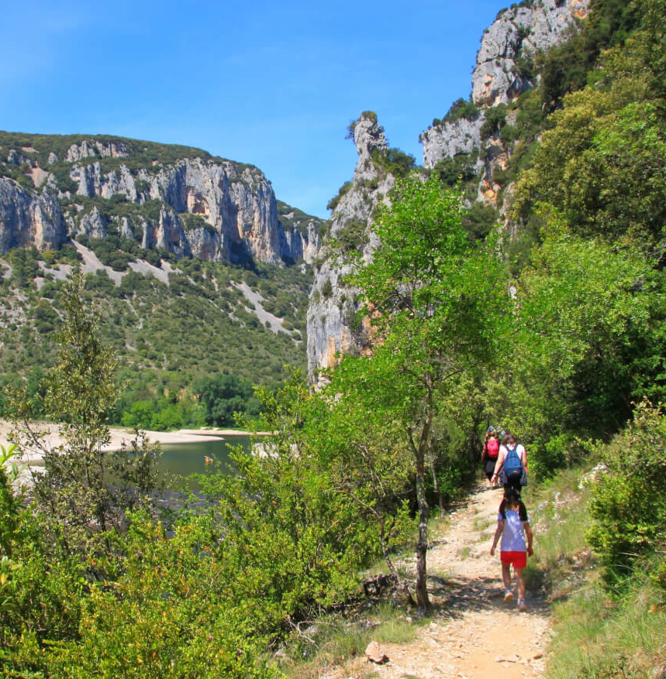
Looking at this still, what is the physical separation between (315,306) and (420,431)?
159 ft

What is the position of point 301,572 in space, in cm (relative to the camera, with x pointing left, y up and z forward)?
(43, -317, 693)

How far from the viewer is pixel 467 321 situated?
7.05m

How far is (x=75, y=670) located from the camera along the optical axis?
9.72 ft

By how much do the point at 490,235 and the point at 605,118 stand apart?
1581 centimetres

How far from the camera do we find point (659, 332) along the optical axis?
10687 millimetres

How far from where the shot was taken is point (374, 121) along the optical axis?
65.2 metres

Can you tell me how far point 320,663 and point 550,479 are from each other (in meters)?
8.73

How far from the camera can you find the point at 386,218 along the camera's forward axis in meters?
7.47

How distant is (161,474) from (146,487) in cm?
100

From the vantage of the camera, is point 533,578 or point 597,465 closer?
point 533,578

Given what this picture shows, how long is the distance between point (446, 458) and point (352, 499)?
11.5 meters

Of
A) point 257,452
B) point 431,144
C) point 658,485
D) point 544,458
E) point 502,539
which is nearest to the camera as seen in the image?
point 658,485

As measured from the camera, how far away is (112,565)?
17.1 feet

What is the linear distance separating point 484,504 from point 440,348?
34.6ft

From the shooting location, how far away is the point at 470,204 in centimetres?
5186

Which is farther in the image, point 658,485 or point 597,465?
point 597,465

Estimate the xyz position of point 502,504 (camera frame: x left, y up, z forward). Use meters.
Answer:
(-2.39, -2.33, 7.28)

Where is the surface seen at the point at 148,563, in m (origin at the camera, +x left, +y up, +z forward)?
(1.77, -2.15, 4.87)

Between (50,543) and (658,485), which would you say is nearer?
(658,485)

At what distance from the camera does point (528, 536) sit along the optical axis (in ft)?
23.7

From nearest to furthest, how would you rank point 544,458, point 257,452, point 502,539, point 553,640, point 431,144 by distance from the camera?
point 553,640
point 502,539
point 257,452
point 544,458
point 431,144

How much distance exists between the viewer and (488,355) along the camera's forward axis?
7220mm
